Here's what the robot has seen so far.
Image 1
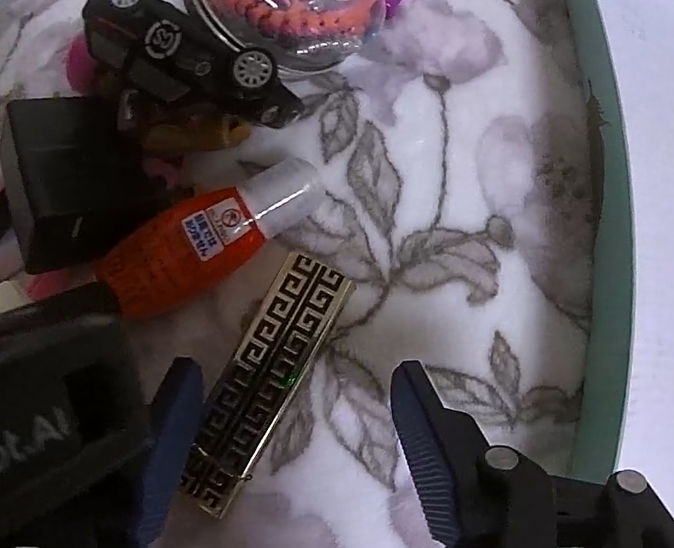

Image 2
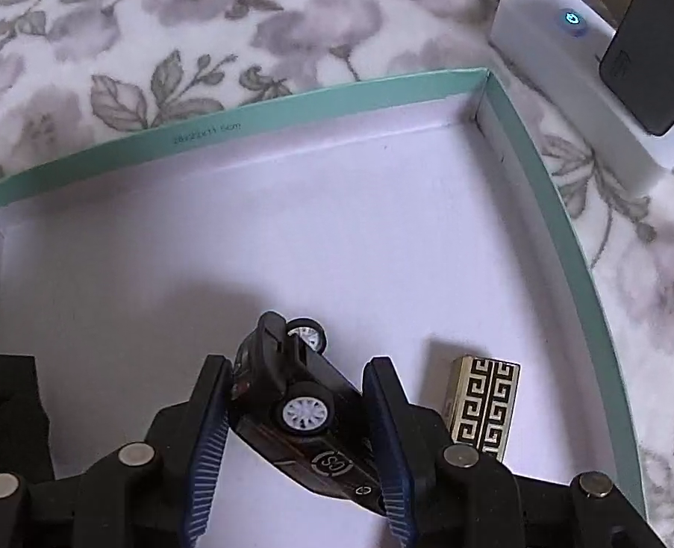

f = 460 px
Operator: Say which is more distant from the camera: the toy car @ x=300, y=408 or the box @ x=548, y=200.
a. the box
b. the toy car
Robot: a.
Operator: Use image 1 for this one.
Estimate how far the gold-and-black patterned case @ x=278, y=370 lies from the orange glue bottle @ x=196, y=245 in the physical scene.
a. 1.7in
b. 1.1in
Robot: a.
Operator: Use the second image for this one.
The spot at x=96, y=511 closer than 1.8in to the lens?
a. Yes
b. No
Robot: b.
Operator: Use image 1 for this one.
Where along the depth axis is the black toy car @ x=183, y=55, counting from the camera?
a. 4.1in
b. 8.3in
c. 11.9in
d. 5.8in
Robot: a.
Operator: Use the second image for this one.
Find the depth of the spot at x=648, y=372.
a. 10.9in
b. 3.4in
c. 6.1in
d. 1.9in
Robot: c.
